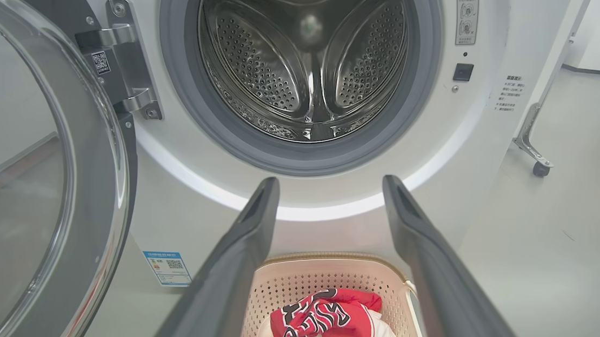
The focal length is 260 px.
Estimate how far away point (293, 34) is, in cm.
51.2
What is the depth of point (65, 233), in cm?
20.3
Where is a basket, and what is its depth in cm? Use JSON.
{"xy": [293, 275], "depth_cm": 42.6}
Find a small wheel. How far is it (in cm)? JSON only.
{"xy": [540, 170], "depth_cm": 89.2}
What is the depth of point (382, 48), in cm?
56.4
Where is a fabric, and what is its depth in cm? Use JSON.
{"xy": [332, 314], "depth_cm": 31.2}
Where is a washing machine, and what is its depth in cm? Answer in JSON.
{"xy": [161, 62], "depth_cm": 28.5}
